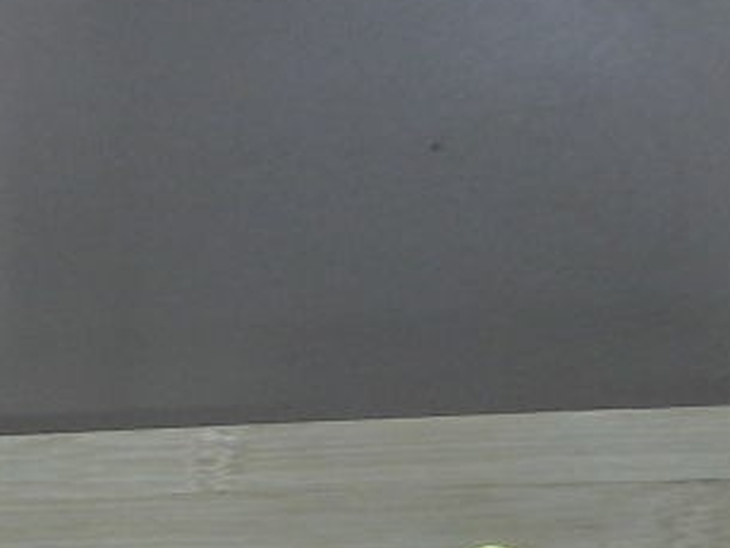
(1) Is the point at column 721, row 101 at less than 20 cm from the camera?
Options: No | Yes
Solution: No
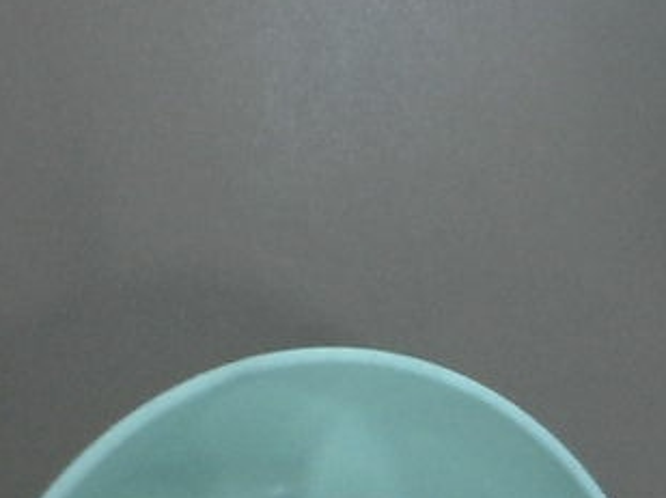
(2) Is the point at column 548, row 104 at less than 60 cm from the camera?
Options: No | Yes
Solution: Yes
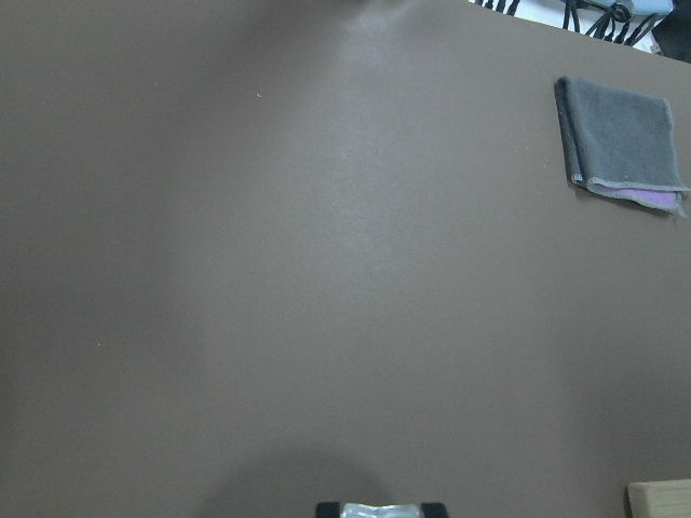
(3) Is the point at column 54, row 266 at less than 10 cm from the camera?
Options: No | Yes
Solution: No
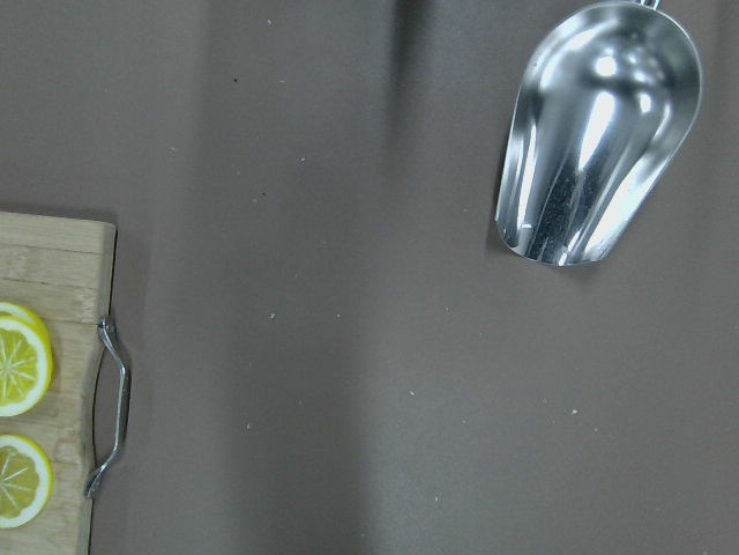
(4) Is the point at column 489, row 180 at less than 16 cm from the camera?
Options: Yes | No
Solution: No
